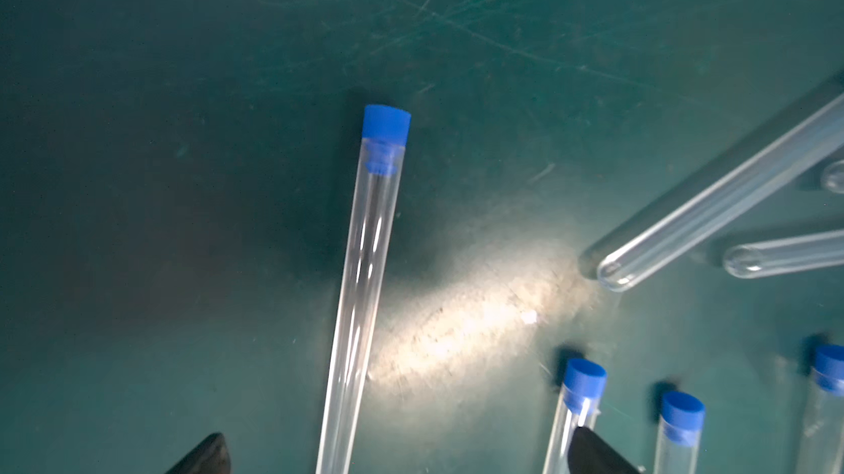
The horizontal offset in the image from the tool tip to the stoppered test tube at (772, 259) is 18 cm to the right.
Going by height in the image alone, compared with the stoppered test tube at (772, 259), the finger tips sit lower.
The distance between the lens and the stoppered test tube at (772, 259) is 16 cm.
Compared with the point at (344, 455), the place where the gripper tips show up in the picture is higher.
